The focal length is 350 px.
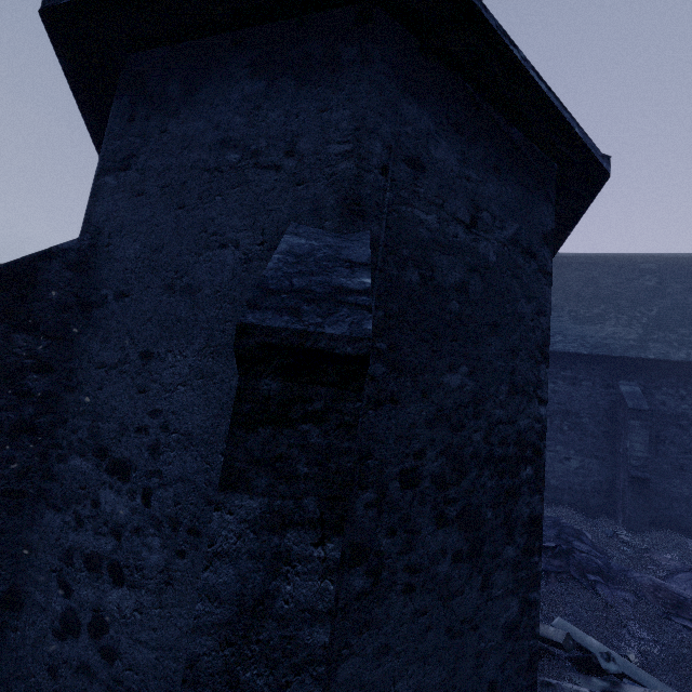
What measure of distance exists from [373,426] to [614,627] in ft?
23.5

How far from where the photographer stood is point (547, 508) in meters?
14.0

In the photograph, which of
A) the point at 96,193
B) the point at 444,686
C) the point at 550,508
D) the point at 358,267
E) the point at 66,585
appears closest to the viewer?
the point at 358,267

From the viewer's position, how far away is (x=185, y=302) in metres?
3.14

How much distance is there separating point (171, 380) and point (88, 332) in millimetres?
1162

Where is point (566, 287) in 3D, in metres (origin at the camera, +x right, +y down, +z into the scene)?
(11.41, -3.05, 17.94)

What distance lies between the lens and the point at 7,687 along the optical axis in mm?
2939

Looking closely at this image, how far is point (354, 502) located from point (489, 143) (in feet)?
13.6

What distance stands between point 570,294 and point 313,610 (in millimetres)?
20073

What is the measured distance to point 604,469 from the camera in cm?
1426

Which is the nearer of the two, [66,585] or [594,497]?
[66,585]

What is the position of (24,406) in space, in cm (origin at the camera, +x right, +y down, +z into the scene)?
(-294, 55, 316)

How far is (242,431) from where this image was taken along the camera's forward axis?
171 centimetres

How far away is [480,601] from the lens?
11.4 ft

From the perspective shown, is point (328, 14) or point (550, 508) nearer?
point (328, 14)

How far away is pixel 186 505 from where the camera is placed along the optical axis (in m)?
2.78

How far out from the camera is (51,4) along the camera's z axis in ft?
11.2

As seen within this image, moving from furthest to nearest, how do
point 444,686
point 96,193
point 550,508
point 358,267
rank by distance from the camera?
point 550,508
point 96,193
point 444,686
point 358,267

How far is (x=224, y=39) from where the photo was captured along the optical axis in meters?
3.61

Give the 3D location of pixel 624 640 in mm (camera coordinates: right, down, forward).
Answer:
(4938, 5226, 6137)

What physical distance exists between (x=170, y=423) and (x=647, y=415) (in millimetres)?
16935

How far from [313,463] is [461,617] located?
290 cm

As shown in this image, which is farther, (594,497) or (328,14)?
(594,497)
